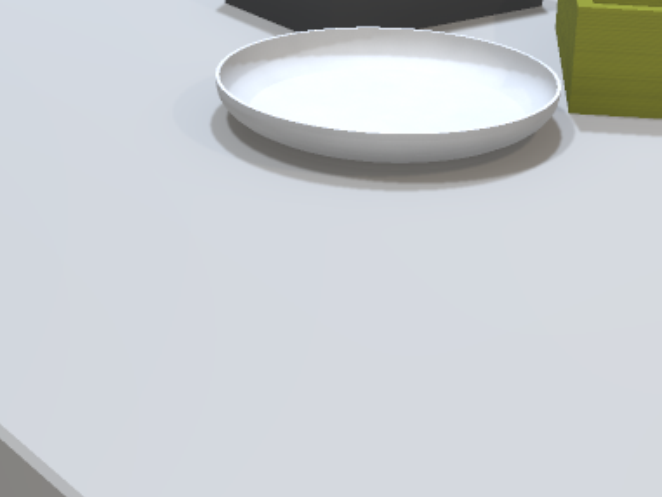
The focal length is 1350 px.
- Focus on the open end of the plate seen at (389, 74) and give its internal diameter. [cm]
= 15.1
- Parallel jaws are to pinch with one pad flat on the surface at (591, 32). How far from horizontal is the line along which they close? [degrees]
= 0
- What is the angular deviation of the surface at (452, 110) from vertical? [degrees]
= 90
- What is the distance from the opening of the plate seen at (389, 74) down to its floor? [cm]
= 1.7
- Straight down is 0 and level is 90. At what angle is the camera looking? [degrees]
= 65
